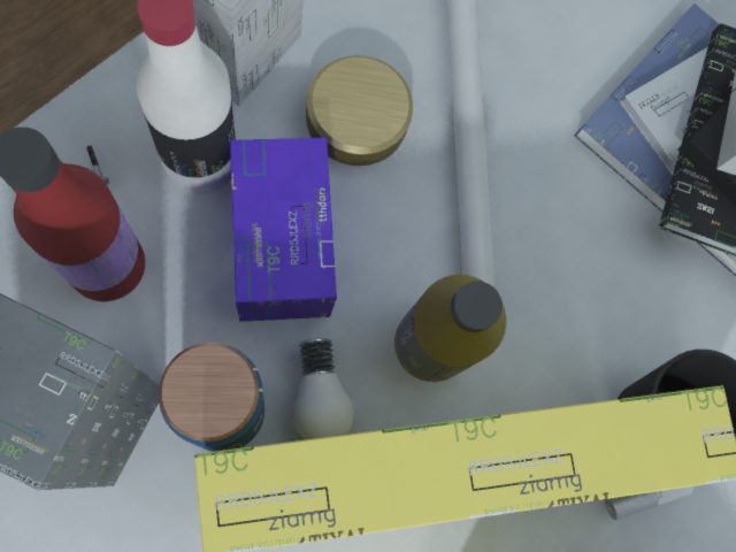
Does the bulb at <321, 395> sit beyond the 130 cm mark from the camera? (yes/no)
No

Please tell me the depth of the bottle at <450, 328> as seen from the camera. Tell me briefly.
Roughly 54.2 cm from the viewpoint.

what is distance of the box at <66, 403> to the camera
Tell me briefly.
Roughly 43.1 cm from the viewpoint.

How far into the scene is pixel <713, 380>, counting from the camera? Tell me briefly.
Roughly 62.6 cm from the viewpoint.

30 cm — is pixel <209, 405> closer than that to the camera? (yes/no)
No

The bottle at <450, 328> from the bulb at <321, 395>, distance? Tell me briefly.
Close to 12.4 cm.

